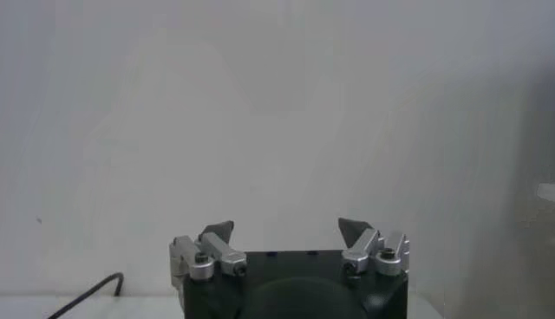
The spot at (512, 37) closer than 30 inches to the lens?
yep
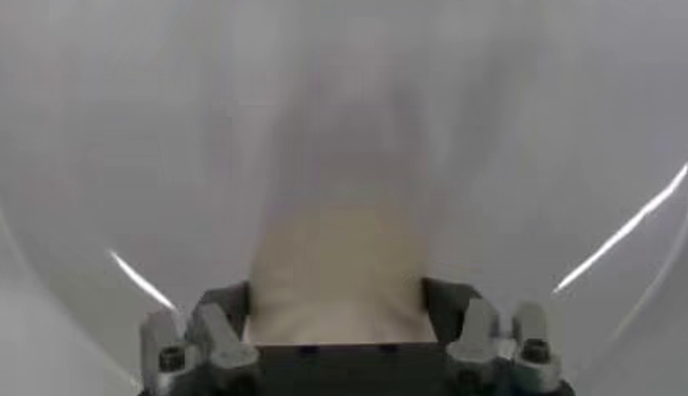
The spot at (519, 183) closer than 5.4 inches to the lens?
nope
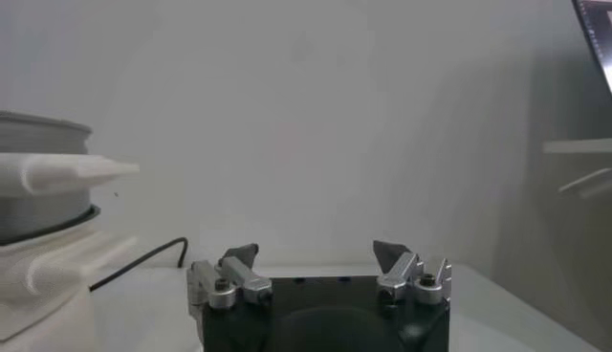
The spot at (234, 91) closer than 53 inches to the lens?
yep
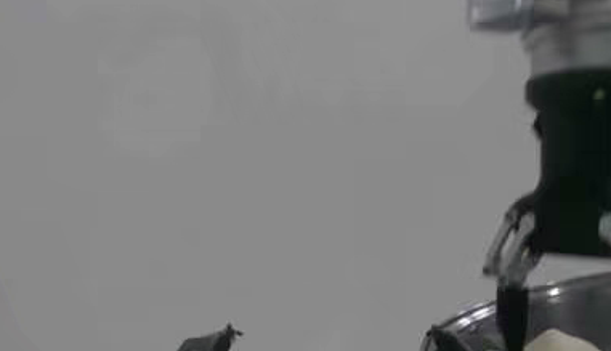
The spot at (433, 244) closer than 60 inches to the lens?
yep
